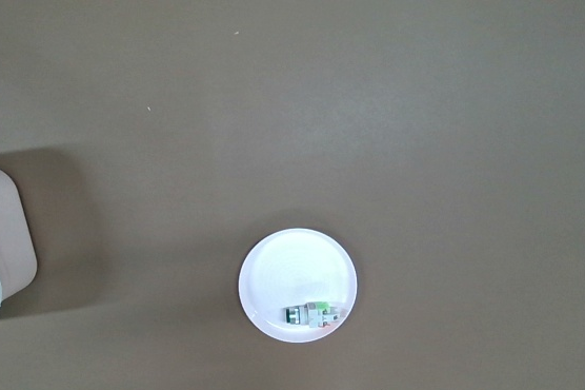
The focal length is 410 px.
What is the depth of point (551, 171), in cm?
61.0
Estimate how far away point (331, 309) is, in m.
0.648
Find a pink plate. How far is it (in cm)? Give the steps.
Pixel: (282, 274)
Endpoints: (238, 285), (357, 285)
Size in pixels = 357 - 238 = 119 px
True size ≈ 18.6 cm
Depth = focal length · true size / size in pixels = 410 · 18.6 / 119 = 64.1 cm
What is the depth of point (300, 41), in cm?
58.2
